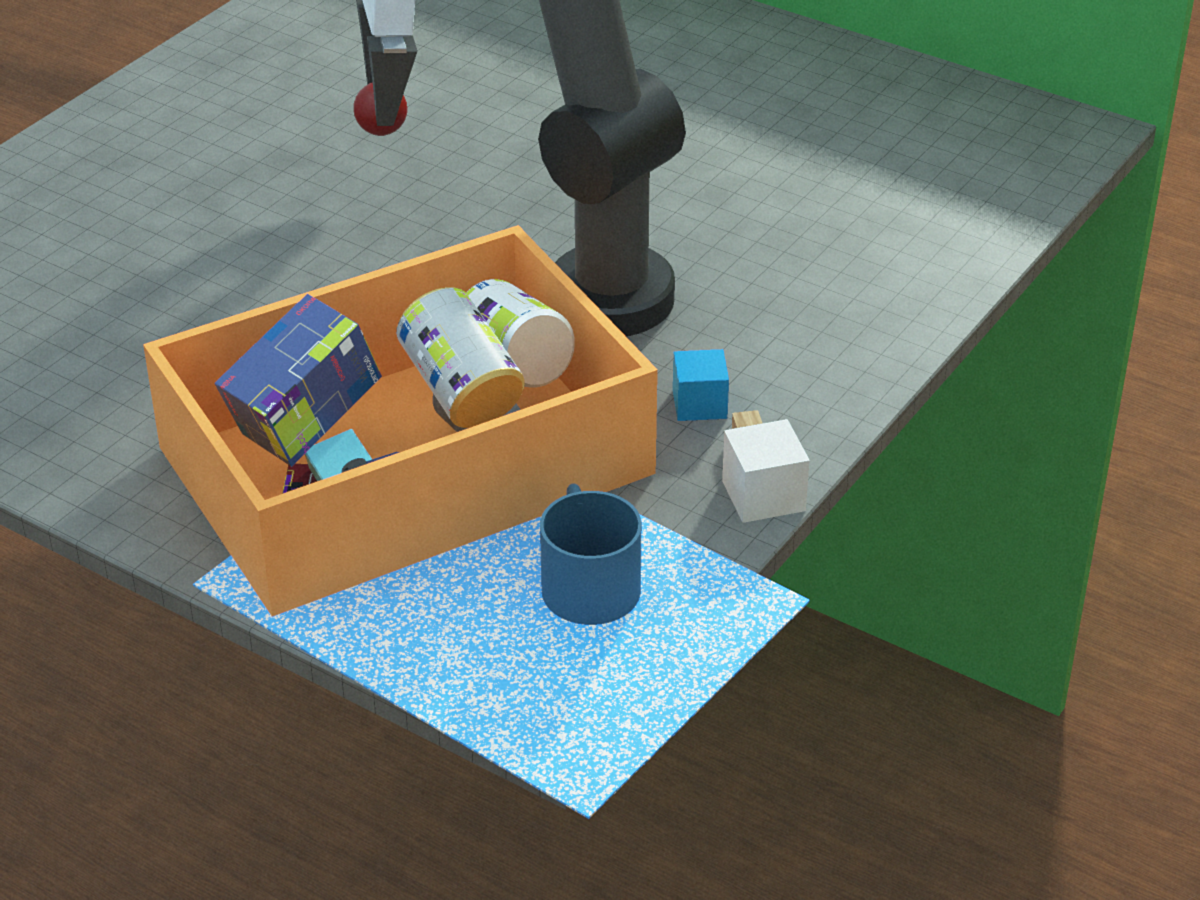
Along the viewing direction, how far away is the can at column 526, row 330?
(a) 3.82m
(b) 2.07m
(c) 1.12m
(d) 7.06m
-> (b)
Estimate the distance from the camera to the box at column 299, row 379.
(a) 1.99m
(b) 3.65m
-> (a)
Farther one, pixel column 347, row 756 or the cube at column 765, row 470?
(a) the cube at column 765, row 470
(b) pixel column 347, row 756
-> (b)
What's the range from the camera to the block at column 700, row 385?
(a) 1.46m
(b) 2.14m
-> (b)
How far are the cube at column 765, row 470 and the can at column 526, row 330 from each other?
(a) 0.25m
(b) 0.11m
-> (a)
